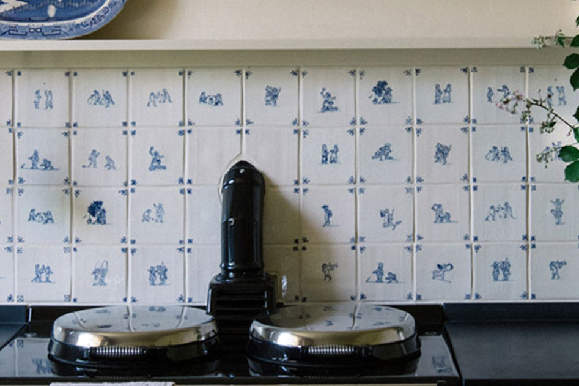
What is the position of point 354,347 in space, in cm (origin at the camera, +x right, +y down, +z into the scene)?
(11, 26, 176)

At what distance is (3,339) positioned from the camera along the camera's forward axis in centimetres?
207

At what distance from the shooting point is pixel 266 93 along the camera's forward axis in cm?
219

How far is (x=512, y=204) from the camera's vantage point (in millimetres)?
2170

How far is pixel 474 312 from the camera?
7.14 ft

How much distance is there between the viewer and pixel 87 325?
186 cm

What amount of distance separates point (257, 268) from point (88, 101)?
20.1 inches

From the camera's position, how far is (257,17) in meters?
2.18

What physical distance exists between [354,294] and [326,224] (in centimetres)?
16

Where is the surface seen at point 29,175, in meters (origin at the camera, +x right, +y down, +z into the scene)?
(-0.55, -0.04, 2.22)

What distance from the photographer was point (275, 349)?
5.92ft

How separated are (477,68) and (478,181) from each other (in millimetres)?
236

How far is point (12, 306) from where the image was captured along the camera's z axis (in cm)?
222

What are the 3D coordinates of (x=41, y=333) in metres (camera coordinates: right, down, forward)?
(-0.50, 0.28, 2.12)

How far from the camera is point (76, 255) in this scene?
2220 millimetres

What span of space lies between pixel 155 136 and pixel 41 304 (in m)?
0.43

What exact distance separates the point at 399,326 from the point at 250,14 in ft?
2.47

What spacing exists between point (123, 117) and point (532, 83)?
0.86 m
